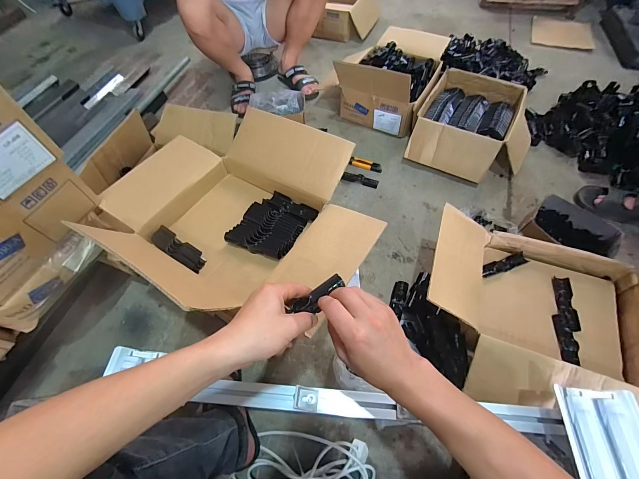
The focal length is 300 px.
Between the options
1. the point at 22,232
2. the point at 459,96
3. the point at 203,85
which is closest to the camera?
the point at 22,232

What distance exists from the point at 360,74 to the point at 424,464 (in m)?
1.108

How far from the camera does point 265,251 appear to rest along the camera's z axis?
0.636m

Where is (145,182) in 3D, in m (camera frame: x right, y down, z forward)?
(-0.414, -0.135, 0.721)

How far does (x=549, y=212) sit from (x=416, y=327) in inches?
21.65

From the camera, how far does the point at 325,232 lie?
58.6 cm

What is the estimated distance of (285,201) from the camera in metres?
0.727

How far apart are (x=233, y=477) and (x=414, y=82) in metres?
1.287

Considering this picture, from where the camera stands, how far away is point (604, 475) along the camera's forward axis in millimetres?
438

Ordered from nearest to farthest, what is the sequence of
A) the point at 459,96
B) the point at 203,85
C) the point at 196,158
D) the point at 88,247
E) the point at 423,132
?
the point at 88,247 < the point at 196,158 < the point at 423,132 < the point at 459,96 < the point at 203,85

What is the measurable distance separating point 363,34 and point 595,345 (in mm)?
1601

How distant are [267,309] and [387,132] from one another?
1018mm

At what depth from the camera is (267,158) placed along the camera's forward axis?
72.7cm

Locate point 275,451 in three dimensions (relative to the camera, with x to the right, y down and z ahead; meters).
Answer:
(-0.091, 0.439, 0.630)

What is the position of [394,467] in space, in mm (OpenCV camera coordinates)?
(152, 465, 619)

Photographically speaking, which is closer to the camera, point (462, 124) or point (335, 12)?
point (462, 124)

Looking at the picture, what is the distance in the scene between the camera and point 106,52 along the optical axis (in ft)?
5.288

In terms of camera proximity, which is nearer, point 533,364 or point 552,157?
point 533,364

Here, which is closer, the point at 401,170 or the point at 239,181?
the point at 239,181

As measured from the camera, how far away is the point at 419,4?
1.801 metres

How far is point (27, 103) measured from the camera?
3.761ft

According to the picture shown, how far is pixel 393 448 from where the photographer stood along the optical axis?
633 mm

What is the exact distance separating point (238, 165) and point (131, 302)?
478 millimetres
